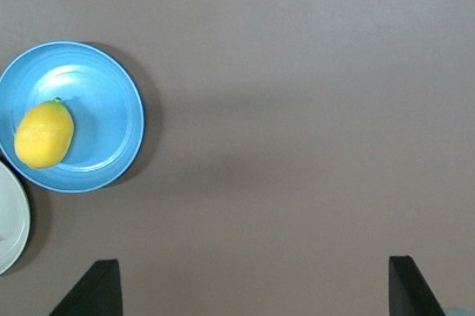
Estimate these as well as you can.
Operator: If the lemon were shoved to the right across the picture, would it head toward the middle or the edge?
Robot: the middle
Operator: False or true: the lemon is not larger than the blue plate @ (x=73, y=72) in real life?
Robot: true
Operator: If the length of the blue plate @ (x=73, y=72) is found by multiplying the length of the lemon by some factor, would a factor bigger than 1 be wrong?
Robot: no
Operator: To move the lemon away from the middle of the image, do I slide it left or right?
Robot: left
